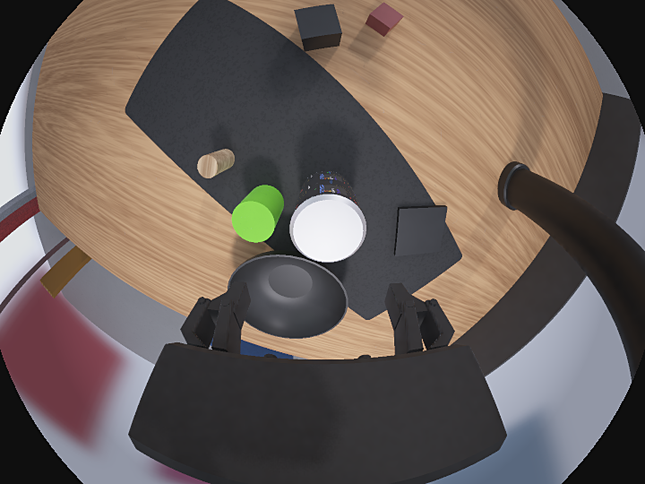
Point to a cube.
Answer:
[383, 19]

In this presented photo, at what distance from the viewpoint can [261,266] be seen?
344 mm

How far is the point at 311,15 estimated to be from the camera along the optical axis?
13.4 cm

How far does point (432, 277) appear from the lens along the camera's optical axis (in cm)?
37.3

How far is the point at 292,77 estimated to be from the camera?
208 millimetres

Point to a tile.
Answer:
[419, 229]

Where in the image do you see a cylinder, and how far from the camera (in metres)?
(258, 213), 0.234 metres

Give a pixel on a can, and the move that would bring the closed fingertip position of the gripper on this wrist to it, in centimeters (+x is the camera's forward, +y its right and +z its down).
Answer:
(327, 219), offset (6.9, 0.7, -5.2)

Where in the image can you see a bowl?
(291, 294)

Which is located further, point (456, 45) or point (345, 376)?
point (456, 45)

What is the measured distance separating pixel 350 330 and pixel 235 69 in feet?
1.75

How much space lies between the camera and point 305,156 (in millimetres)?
264

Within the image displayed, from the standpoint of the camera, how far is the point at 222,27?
0.514 ft

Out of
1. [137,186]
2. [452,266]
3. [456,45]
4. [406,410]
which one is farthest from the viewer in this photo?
[452,266]

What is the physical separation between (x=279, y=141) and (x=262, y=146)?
0.02m

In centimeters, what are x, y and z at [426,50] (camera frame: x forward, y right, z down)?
(17.7, 14.2, -25.9)

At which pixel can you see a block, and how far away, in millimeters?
(319, 27), 143 millimeters

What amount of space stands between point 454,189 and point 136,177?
545 millimetres

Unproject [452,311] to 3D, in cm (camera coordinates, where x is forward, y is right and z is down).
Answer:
(43.5, 32.2, 17.2)

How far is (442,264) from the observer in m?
0.36

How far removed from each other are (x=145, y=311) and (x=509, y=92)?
3053mm

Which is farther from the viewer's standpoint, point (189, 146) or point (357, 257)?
point (357, 257)

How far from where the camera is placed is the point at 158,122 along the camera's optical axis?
221 millimetres
